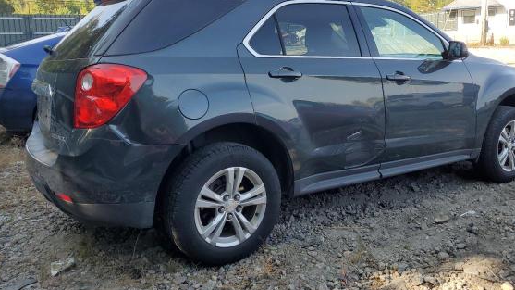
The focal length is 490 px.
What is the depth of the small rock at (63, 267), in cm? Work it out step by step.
Edges: (49, 270), (75, 262)
True size ≈ 16.7 cm
Size in pixels = √((75 - 49)² + (270 - 262)²) = 27 px
Depth = focal length · true size / size in pixels = 490 · 16.7 / 27 = 303.1 cm
